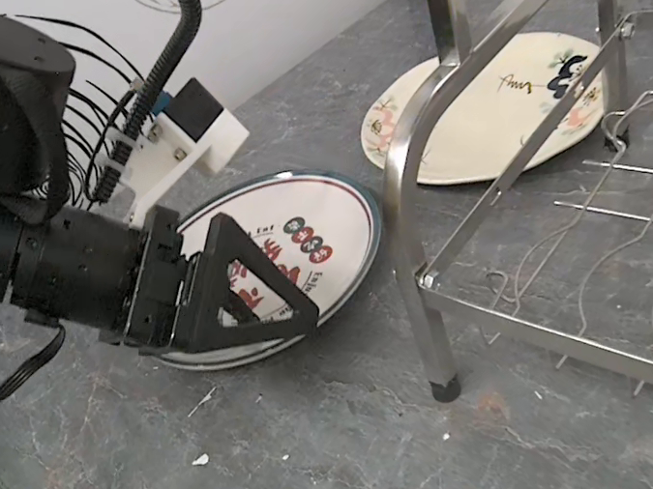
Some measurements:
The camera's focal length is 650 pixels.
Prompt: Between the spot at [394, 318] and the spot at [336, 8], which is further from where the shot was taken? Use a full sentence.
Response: Checking the spot at [336, 8] against the spot at [394, 318], the farther from the camera turns out to be the spot at [336, 8].

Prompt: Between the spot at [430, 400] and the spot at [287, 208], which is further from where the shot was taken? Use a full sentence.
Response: Checking the spot at [287, 208] against the spot at [430, 400], the farther from the camera turns out to be the spot at [287, 208].

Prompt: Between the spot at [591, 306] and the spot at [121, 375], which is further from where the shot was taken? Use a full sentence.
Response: Checking the spot at [121, 375] against the spot at [591, 306], the farther from the camera turns out to be the spot at [121, 375].

